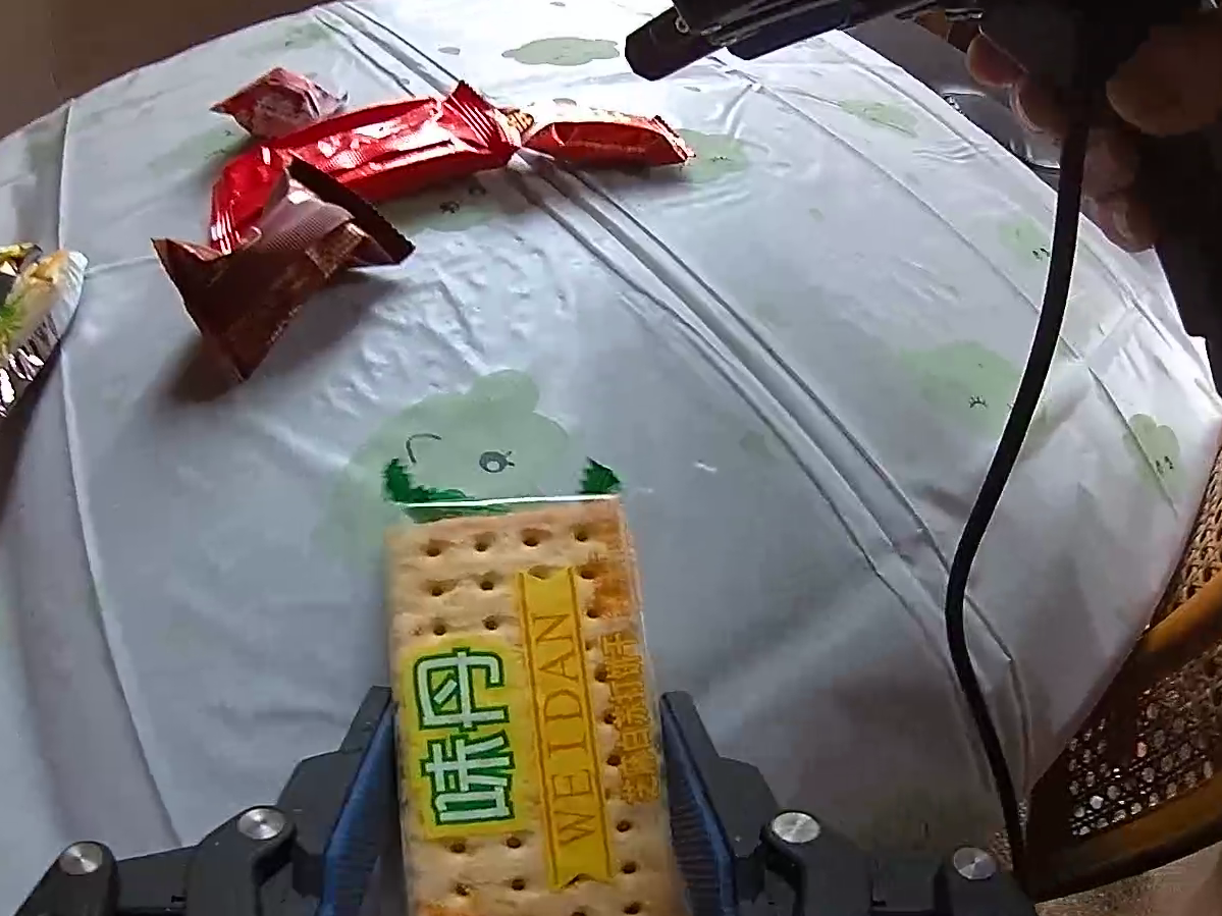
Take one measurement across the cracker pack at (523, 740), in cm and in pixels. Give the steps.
Physical span ≈ 4.7 cm
Edges: (396, 756), (660, 725)
Span in the image = sqrt((660 - 396)^2 + (756 - 725)^2) = 266 px
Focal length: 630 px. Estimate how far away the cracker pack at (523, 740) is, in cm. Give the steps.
Distance from the camera = focal length * physical span / span in the image = 630 * 4.7 / 266 = 11.1 cm
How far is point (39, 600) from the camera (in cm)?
13.2
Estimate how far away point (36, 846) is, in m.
0.107
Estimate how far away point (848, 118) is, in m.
0.261
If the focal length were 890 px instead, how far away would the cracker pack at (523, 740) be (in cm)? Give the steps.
Distance from the camera = focal length * physical span / span in the image = 890 * 4.7 / 266 = 15.7 cm
